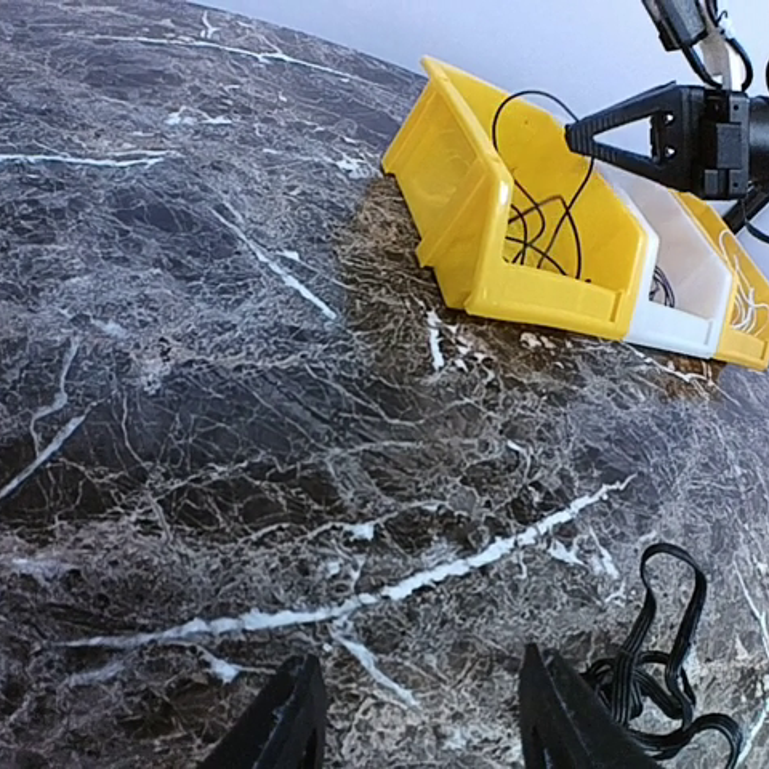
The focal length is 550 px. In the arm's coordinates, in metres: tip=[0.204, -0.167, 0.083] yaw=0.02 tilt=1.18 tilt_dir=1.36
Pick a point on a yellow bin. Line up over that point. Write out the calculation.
Yellow bin: pixel (454, 180)
Going straight down, the gripper lands at: (298, 711)
Offset right in the image ≈ 0.038 m
Offset up in the image ≈ 0.251 m
Image right, in the arm's axes = (cos(yaw), sin(yaw)) = (cos(0.02), sin(0.02)) = (1.000, 0.020)
Image up, in the arm's axes = (-sin(yaw), cos(yaw)) = (-0.020, 1.000)
Move = offset right × image right + offset up × image up = 0.038 × (1.000, 0.020) + 0.251 × (-0.020, 1.000) = (0.033, 0.252) m
Goal = tip + move = (0.204, -0.167) + (0.033, 0.252) = (0.237, 0.085) m
Length of the move = √(0.033² + 0.252²) = 0.254 m
Lined up to begin with (within 0.02 m)? 0.254 ≥ 0.02, so no
